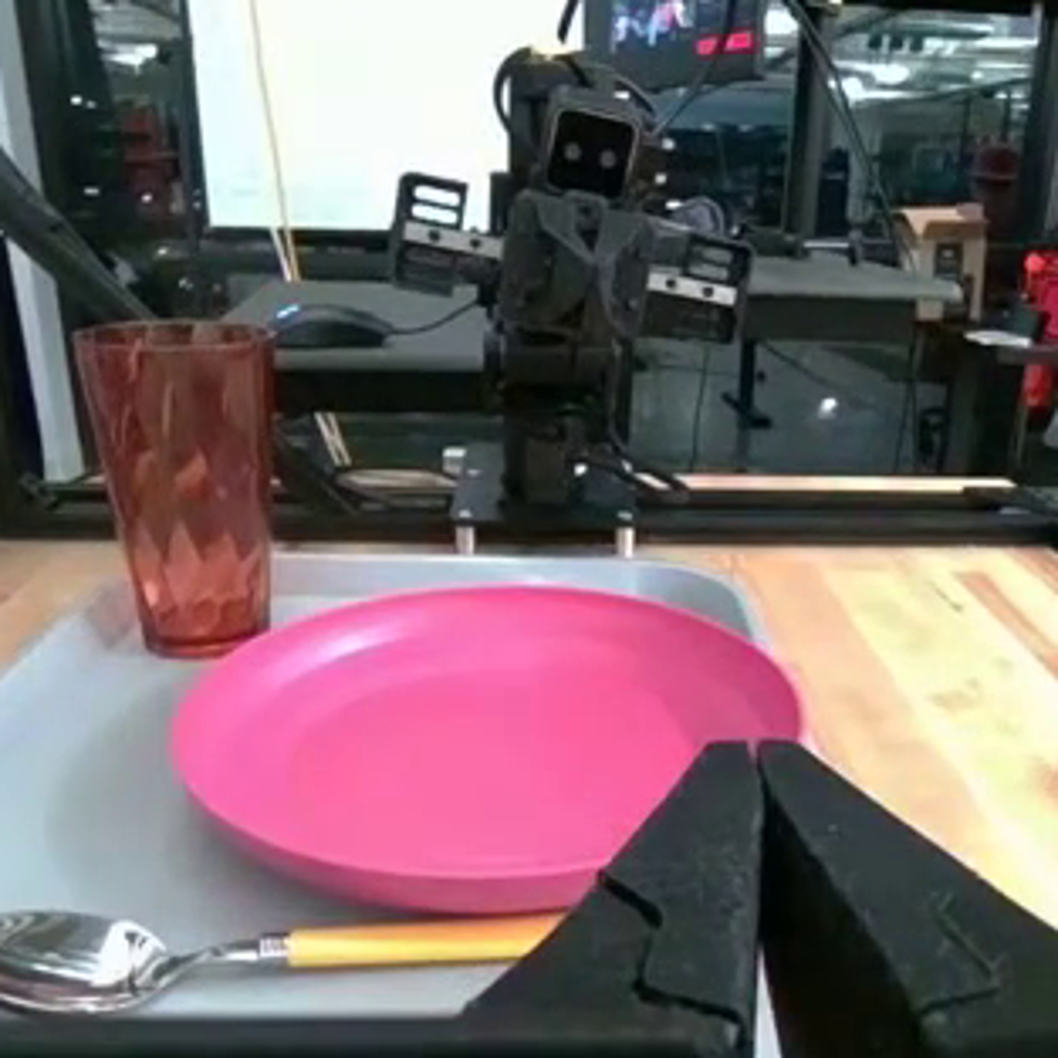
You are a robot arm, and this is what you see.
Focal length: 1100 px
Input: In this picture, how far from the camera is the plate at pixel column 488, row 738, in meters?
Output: 0.491 m
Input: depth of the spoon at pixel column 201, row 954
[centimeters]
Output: 35.5 cm
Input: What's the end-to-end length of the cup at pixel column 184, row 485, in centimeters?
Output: 16.9 cm
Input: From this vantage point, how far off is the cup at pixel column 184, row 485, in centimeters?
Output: 53.2 cm
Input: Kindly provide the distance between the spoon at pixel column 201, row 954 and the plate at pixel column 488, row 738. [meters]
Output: 0.163 m
